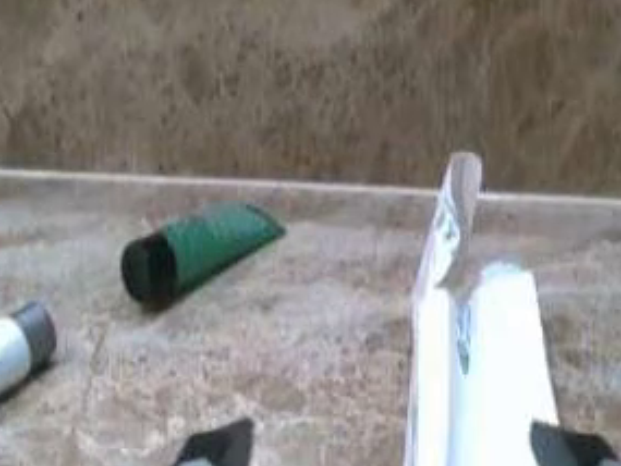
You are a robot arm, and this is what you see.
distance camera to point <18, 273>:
40.0 cm
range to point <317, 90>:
45.3 cm
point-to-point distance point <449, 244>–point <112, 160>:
27.8 cm
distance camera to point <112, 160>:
49.1 cm
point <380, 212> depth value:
43.8 cm
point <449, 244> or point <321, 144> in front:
point <449, 244>
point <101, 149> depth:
49.1 cm
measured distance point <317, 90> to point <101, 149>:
15.2 cm
